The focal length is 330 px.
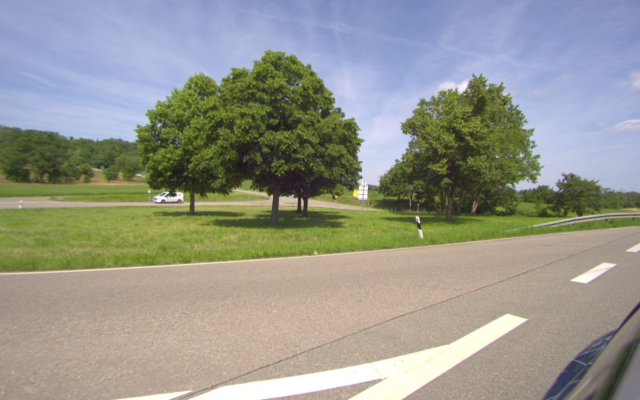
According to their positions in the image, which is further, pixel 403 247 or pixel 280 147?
pixel 280 147

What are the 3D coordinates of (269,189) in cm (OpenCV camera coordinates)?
(-327, -65, 2143)

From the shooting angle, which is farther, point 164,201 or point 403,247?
point 164,201

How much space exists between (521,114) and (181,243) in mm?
42878

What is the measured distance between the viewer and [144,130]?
30.5 meters

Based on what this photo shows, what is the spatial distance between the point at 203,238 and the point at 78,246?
4.20 meters

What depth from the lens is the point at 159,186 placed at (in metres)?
29.6

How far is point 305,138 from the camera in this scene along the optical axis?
17.6 meters

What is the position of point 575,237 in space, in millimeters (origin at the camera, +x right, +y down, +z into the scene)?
(10069, 1435, 13313)

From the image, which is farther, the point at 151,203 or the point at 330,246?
the point at 151,203

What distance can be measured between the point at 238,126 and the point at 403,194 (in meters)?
65.8

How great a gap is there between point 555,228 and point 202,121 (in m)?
19.9

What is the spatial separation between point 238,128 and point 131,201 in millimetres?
47242

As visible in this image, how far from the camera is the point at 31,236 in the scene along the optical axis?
546 inches

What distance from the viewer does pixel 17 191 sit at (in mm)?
56862

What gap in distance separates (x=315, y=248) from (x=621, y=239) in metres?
11.9

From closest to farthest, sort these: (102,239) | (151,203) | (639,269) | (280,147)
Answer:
(639,269) → (102,239) → (280,147) → (151,203)

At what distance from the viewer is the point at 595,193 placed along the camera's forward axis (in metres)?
56.1

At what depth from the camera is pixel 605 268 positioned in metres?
7.40

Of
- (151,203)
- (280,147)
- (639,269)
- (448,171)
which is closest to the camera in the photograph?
(639,269)

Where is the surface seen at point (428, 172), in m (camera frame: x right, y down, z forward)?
(8.90, -2.21, 27.44)

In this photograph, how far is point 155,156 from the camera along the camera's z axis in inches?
1136

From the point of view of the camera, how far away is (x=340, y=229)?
63.0 feet
